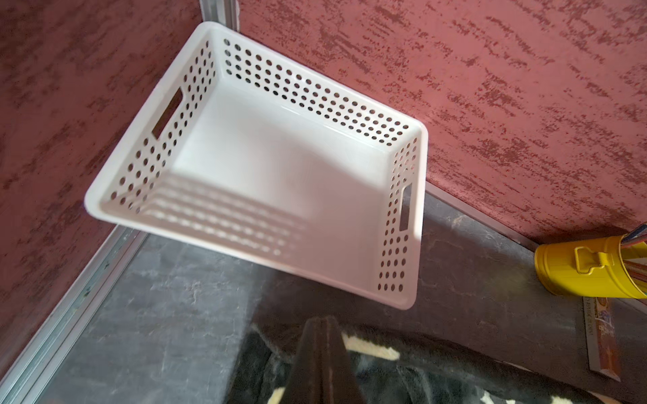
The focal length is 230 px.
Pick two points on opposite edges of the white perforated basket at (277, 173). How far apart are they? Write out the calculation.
Actual size ≈ 34.2 cm
Opposite edges: (137, 114), (423, 200)
Size in the image = sqrt((423 - 137)^2 + (200 - 114)^2) = 299 px
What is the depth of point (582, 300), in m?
0.45
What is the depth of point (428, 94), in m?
0.31
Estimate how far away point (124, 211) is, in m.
0.23
